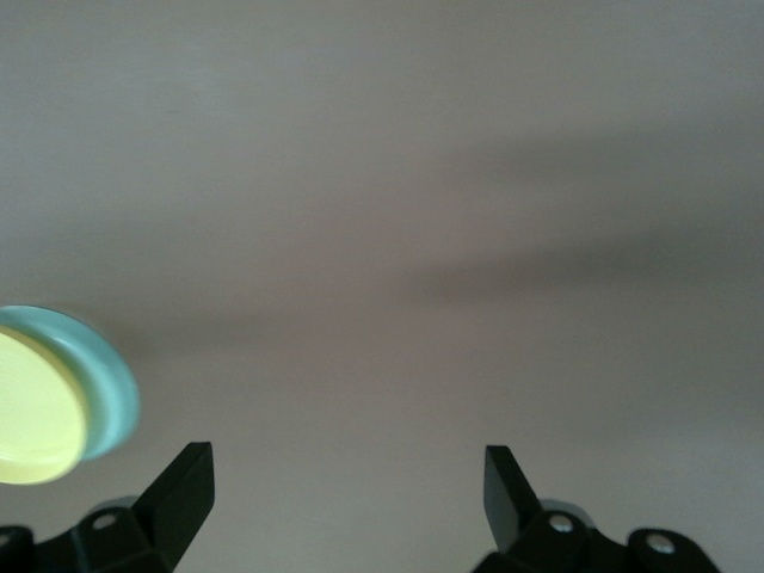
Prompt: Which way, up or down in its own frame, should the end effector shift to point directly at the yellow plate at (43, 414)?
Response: Down

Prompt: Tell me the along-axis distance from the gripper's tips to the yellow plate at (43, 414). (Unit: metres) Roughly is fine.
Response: Roughly 0.26 m

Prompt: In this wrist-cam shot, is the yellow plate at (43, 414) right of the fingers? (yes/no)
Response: No

